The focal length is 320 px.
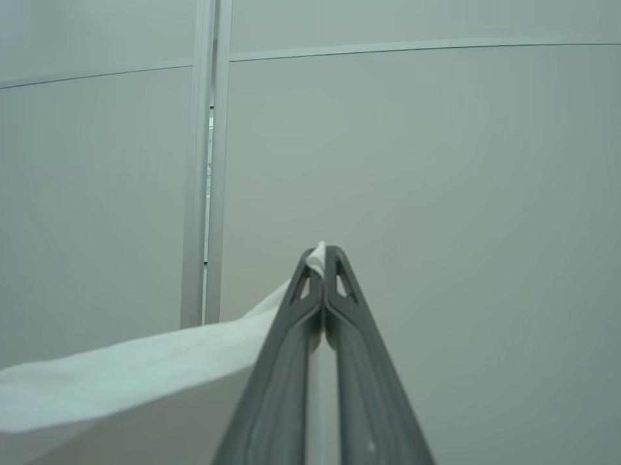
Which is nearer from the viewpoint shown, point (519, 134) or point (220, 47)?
point (519, 134)

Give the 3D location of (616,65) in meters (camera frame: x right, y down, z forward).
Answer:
(0.541, -0.296, 0.535)

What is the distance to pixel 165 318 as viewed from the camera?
63.1 cm

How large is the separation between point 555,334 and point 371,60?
1.929 ft

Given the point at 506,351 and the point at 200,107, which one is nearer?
the point at 506,351

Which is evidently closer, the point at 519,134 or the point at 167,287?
the point at 519,134

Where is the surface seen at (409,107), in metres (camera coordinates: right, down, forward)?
(0.183, -0.232, 0.588)

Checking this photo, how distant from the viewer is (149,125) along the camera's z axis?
2.193 feet

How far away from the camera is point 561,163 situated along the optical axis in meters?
0.541

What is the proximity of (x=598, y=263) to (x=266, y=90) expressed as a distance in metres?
0.674

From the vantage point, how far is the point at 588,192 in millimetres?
532

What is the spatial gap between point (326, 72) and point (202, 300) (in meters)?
0.510

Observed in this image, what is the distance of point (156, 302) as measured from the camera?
0.636 m

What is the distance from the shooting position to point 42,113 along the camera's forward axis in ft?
2.318

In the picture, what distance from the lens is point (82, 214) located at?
0.674m

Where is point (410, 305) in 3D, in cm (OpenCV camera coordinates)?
(17.8, 13.1, 56.8)

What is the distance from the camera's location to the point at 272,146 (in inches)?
24.63

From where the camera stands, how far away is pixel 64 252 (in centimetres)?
67.2

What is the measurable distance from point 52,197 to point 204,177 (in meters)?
0.355

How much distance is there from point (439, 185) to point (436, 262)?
0.139 meters

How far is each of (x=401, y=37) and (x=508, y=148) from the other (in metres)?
0.287
